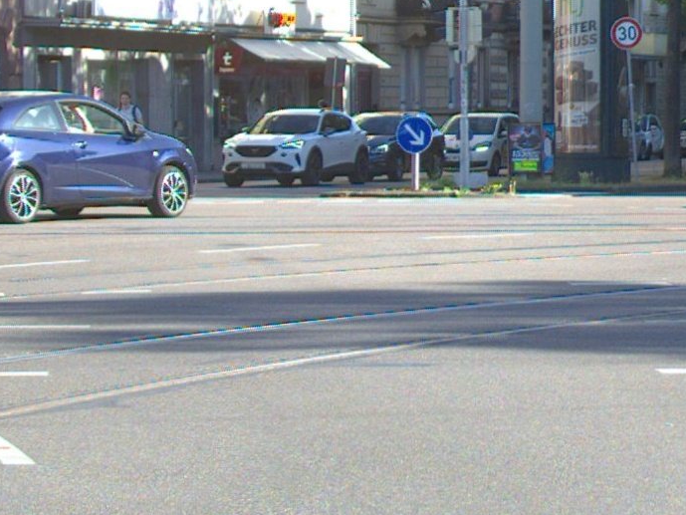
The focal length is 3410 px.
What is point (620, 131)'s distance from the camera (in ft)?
213

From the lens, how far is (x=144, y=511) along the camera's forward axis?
11593 millimetres

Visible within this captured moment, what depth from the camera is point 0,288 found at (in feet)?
77.7

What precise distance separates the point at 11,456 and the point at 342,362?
4.43m

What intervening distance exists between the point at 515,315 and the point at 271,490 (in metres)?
8.56

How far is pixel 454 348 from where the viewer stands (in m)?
18.4

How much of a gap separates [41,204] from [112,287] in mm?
12379

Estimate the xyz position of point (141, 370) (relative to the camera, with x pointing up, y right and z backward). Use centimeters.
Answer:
(-55, -98, -1686)

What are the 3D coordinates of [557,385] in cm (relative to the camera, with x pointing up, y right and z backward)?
(-61, 102, -1635)

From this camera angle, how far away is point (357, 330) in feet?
64.3

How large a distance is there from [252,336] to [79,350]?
3.99 feet

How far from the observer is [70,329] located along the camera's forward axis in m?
19.8

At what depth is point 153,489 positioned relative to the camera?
1211 centimetres

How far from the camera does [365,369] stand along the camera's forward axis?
17.0 metres

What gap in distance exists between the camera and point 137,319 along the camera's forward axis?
2030 centimetres

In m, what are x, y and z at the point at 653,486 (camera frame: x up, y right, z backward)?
(-0.83, 1.13, -12.39)
